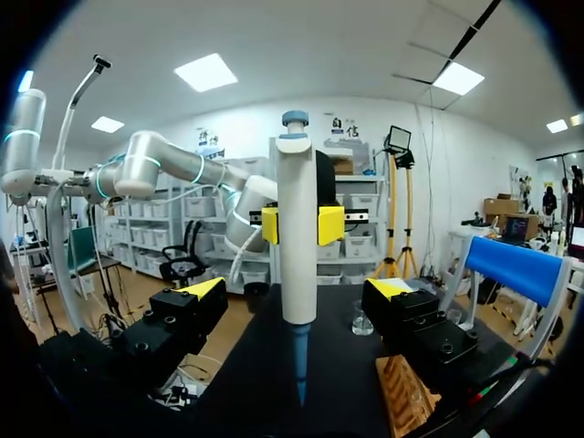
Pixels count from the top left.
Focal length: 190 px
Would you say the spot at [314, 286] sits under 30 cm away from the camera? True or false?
True
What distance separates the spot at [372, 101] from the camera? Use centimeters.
Maybe 226.5 cm.
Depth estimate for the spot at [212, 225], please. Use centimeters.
Maybe 248.1 cm.
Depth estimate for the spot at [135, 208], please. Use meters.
Close to 2.249 m.
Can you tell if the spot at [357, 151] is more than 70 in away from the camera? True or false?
True
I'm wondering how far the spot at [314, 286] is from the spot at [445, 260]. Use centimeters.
Straight line: 308.4 cm.
